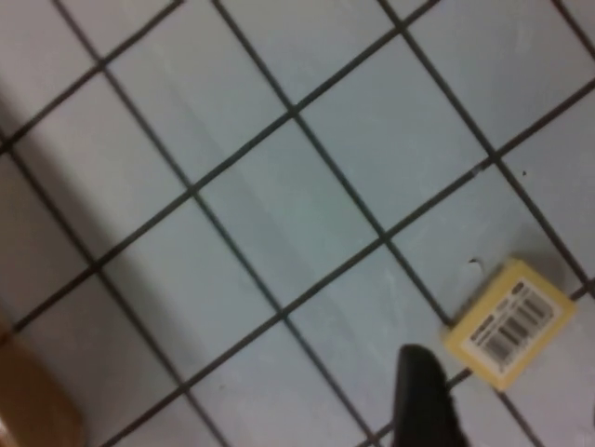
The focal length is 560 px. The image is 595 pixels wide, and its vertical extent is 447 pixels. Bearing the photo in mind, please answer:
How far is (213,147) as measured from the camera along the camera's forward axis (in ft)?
0.624

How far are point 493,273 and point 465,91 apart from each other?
6.0 cm

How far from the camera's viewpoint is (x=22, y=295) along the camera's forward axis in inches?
7.89

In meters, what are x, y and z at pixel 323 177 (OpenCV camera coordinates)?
(0.009, -0.019, 0.188)

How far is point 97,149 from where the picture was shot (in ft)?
0.637

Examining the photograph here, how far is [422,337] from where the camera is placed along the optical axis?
0.191m

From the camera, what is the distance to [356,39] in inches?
7.23

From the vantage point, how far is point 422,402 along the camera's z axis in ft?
0.297

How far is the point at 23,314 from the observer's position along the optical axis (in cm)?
20.1

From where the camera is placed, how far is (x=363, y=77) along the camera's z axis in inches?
7.28

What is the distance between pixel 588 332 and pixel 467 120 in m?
0.080

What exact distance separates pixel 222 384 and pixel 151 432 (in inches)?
1.22

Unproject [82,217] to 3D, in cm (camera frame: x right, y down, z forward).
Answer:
(-7.4, -0.6, 19.6)
